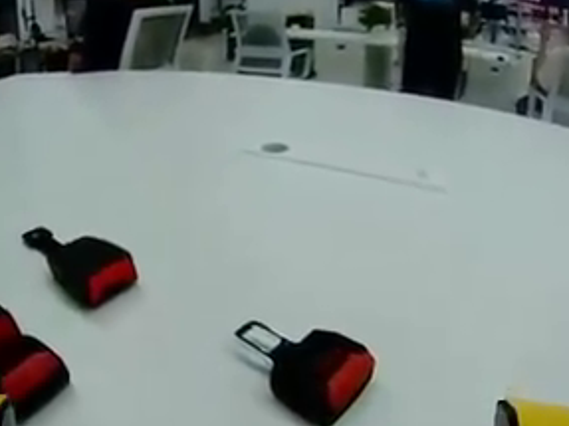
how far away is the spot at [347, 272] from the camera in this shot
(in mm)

361 mm

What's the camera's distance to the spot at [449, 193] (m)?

0.520 m

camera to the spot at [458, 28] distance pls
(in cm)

253.4 cm

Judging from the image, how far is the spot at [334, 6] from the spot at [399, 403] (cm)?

514.7 cm

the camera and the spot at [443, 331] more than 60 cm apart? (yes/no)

no

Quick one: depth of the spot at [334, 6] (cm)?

463.6 cm

